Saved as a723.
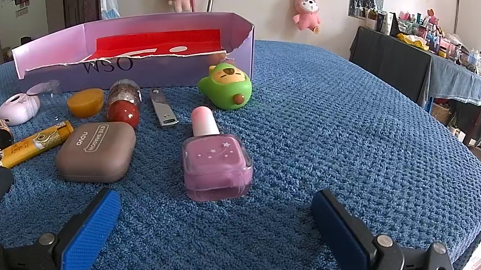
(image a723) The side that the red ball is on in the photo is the left.
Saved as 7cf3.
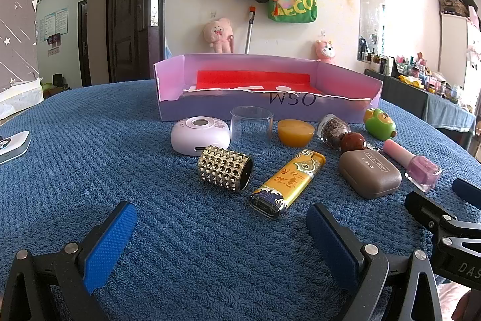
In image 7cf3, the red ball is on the right.
